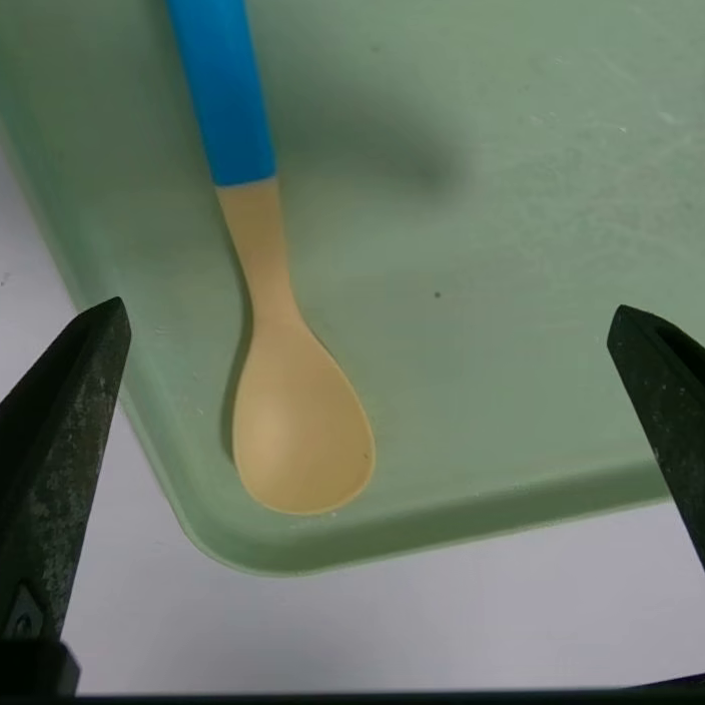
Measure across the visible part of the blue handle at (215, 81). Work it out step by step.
Actual size: about 1.4 cm
Edge pixels: (188, 87), (256, 73)
Size in the image = sqrt((256 - 188)^2 + (87 - 73)^2) = 69 px
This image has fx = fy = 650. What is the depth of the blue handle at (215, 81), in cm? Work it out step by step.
Distance = focal length * actual size / size in the image = 650 * 1.4 / 69 = 13.2 cm
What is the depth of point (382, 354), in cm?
18.5
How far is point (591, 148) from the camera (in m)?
0.158
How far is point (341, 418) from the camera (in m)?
0.187
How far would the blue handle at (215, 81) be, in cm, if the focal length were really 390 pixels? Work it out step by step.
Distance = focal length * actual size / size in the image = 390 * 1.4 / 69 = 7.9 cm
